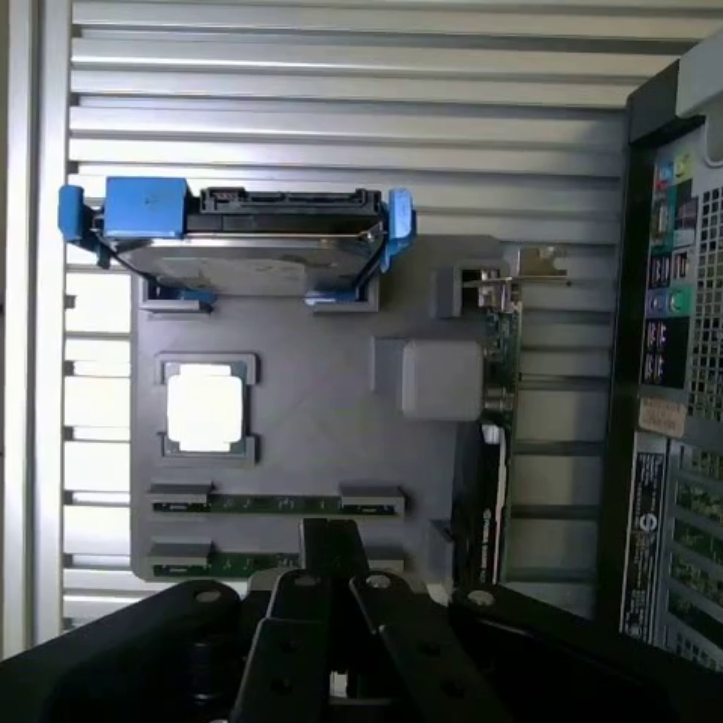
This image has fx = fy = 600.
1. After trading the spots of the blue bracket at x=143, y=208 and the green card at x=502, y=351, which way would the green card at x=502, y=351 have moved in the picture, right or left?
Left.
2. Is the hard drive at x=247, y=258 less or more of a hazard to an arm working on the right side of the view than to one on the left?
Less.
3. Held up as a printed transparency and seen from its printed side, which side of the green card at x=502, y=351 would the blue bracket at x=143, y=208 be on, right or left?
Left.
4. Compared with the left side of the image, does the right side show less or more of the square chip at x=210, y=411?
Less.
